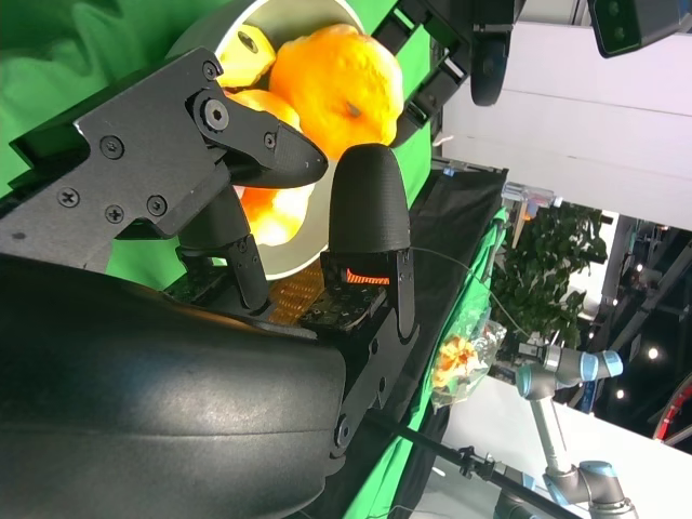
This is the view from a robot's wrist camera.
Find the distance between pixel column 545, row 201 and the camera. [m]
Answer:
1.27 m.
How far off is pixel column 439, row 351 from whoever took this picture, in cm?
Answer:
Somewhere near 107 cm.
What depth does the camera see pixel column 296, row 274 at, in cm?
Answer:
Estimated at 45 cm.
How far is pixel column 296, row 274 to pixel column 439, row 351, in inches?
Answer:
Somewhere around 28 in.
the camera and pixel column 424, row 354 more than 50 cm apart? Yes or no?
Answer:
Yes.
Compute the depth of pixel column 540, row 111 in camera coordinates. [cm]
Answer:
The camera is 226 cm from pixel column 540, row 111.
